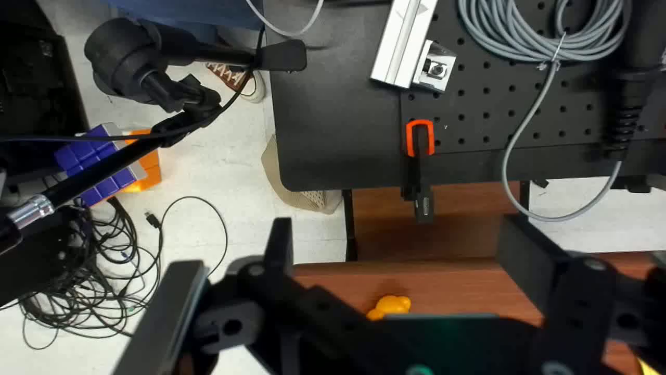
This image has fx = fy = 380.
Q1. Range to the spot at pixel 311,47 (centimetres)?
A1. 42.3 cm

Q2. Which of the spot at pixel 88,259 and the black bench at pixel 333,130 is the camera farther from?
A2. The spot at pixel 88,259

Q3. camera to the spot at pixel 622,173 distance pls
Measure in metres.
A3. 0.426 m

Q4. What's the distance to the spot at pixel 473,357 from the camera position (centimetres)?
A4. 8.3 cm

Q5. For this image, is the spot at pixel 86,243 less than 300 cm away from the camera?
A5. Yes

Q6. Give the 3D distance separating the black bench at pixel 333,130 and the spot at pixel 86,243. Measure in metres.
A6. 1.329 m

